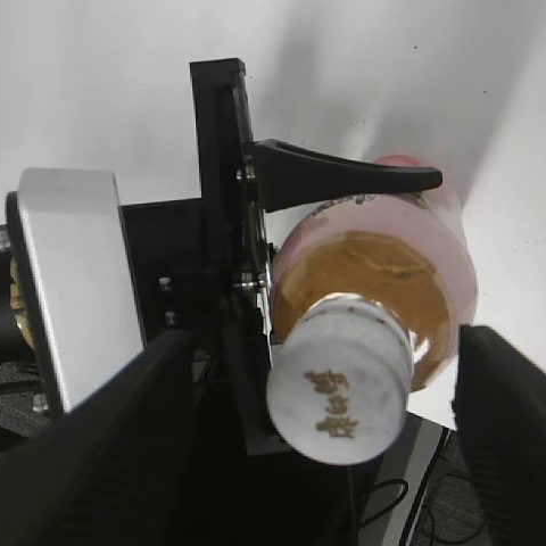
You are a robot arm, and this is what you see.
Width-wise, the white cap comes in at 27 mm.
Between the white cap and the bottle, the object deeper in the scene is the bottle.
